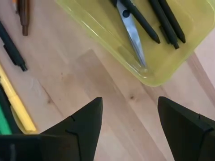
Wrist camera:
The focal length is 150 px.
Work out how far the supply box near (165, 73) is from the camera's viewpoint.
Answer:
Around 220 mm
How far is point (122, 41) from where the picture was taken?
Answer:
Around 213 mm
Let me know whether point (181, 79) is farther from the camera than 160 mm.
Answer:
Yep
the depth at point (66, 99)?
Answer:
Around 219 mm
Along the viewing direction, how far away is the yellow marker near (8, 90)?
Answer:
Around 210 mm
